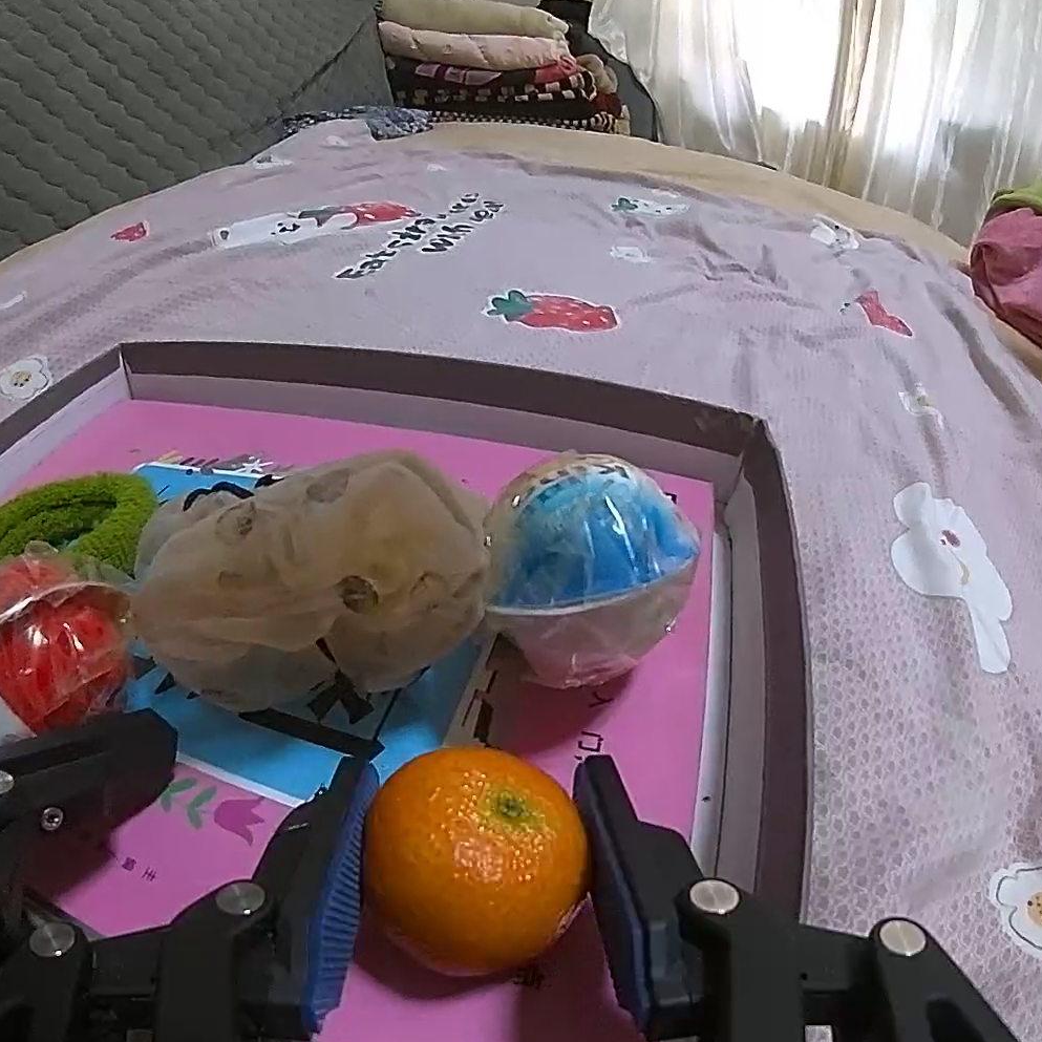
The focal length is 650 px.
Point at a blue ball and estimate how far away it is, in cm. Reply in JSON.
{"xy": [592, 559], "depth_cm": 11.9}
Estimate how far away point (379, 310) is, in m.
0.35
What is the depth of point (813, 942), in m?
0.07
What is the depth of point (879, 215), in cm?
92.5
